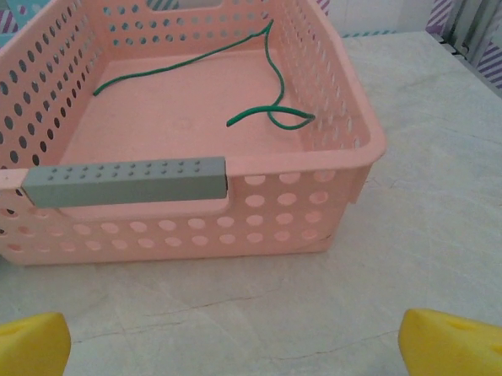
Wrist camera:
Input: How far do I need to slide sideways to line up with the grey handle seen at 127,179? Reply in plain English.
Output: Probably 4.0 centimetres to the left.
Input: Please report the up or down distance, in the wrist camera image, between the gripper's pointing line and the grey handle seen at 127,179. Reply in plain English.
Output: Roughly 2.5 centimetres up.
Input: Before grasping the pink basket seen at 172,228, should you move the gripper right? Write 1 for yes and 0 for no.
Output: 0
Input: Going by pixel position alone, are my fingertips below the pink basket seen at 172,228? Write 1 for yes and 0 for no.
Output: 1.
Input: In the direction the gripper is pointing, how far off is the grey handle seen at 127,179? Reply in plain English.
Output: About 4.9 centimetres.
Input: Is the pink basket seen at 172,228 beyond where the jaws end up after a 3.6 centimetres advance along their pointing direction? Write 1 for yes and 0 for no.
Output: 1
